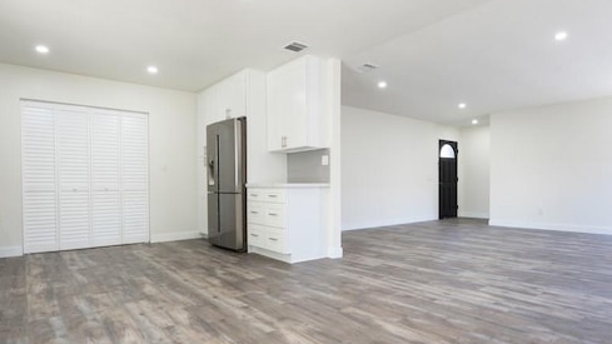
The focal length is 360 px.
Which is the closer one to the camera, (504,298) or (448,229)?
(504,298)

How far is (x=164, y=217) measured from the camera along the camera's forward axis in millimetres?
6233

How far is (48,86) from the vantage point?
5.48 m

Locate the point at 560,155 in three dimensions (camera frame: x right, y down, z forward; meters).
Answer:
(5.15, -0.33, 6.73)

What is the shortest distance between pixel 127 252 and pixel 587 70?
7.05 metres

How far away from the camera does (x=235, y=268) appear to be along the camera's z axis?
13.3ft

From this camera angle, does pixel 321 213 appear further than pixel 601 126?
No

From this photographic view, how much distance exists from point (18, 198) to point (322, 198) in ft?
13.5

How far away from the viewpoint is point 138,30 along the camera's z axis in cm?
399

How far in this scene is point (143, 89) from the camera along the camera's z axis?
6.15 m

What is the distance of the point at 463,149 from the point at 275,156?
676 cm

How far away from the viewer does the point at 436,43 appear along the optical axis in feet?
13.5

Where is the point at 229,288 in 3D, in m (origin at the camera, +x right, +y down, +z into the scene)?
(-0.68, 1.06, 3.26)

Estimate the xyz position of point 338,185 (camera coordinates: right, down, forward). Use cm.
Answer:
(44, 19, 462)

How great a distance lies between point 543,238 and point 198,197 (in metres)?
6.07

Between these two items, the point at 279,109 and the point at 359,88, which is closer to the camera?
the point at 279,109

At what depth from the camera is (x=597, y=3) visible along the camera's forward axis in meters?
3.05

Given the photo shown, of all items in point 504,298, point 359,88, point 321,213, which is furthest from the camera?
point 359,88

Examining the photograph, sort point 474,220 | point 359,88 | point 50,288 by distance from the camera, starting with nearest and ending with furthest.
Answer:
1. point 50,288
2. point 359,88
3. point 474,220

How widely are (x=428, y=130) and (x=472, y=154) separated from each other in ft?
5.66

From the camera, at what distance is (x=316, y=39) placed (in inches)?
160

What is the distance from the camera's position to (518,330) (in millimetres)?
2088

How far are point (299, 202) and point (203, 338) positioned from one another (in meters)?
2.37
